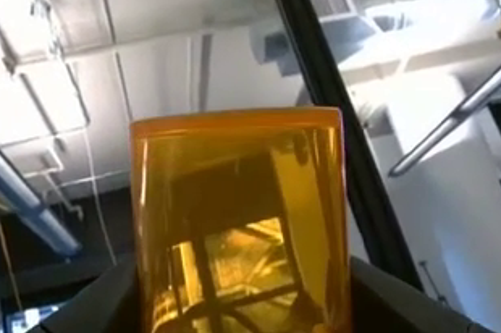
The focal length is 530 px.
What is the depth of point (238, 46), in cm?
340.9
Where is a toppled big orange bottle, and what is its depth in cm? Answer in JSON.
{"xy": [238, 172], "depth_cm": 8.7}
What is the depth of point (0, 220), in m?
4.909
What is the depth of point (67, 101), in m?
3.549
